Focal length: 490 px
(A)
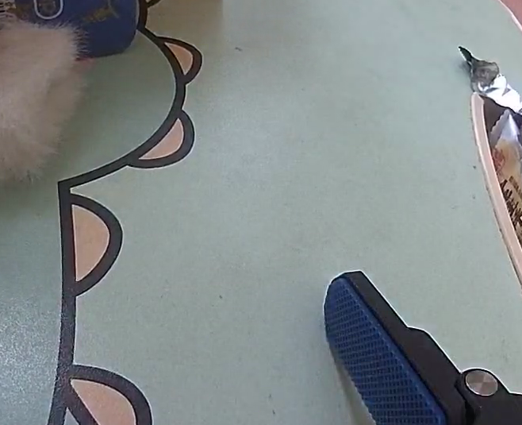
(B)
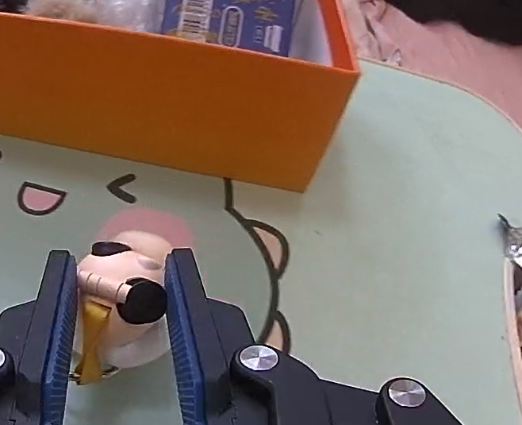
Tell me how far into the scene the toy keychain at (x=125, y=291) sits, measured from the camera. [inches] 4.4
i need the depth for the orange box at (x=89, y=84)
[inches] 6.6
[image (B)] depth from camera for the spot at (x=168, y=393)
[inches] 5.8
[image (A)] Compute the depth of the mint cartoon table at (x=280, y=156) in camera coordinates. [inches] 6.2
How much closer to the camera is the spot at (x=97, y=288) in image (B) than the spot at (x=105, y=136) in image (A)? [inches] 1.3
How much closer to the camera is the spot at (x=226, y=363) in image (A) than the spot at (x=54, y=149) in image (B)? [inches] 3.1
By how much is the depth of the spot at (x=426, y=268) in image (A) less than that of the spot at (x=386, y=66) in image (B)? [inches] 6.2
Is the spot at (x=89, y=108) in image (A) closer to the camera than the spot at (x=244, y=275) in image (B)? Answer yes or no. Yes
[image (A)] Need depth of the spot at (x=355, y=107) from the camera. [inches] 7.1
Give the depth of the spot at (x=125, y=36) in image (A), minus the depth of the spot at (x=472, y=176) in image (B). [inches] -3.5
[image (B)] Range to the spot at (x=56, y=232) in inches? 6.7
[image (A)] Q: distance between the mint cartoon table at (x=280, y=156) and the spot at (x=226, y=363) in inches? 2.7
